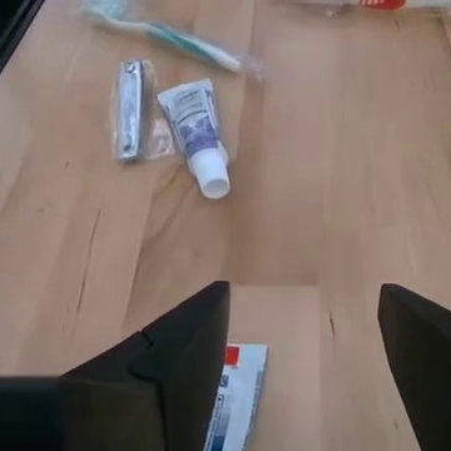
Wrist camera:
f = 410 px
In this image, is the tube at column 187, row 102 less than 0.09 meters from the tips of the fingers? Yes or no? no
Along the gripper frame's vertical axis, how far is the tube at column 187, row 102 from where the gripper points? up by 0.041 meters
